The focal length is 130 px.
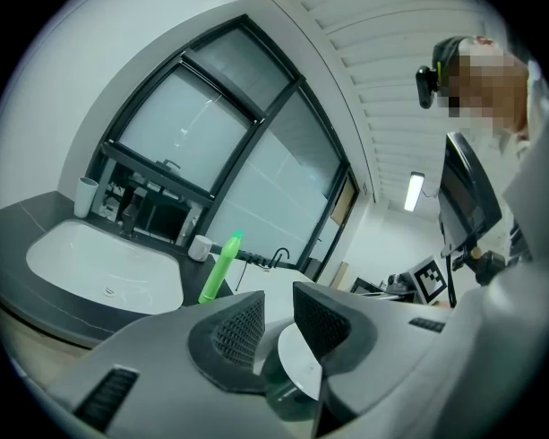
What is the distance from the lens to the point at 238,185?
1174 millimetres

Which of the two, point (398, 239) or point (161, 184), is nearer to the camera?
point (161, 184)

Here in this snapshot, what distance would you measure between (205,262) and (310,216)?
1665 millimetres

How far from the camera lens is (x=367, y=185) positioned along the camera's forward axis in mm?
2458

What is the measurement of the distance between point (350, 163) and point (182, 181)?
251.5cm

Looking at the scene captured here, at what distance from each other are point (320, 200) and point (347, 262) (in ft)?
5.675

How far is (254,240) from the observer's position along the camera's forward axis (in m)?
1.474

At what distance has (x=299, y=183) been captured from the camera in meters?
1.626

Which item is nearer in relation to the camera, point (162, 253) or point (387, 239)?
point (162, 253)

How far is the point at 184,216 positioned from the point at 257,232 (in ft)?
2.428

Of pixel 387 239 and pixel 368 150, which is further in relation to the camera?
pixel 387 239

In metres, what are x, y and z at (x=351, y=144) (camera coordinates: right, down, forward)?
(1.177, -1.154, 1.749)

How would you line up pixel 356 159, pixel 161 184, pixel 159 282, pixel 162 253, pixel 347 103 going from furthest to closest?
pixel 356 159 > pixel 347 103 > pixel 161 184 > pixel 162 253 > pixel 159 282

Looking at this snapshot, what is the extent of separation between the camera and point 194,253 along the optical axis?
0.508m

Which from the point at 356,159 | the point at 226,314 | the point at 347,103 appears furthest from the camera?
the point at 356,159

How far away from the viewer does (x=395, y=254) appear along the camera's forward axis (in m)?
2.388

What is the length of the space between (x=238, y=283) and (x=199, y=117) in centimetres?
146.6

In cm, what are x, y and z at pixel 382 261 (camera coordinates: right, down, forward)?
(248.5, 96.5, 253.1)

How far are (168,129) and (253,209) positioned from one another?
3.233 feet

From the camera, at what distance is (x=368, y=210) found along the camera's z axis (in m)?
2.741

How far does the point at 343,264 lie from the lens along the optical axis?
2600 millimetres

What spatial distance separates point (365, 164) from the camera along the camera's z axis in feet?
6.463

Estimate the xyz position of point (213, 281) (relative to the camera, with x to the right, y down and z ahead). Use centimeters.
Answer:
(-15.9, 16.2, 31.9)
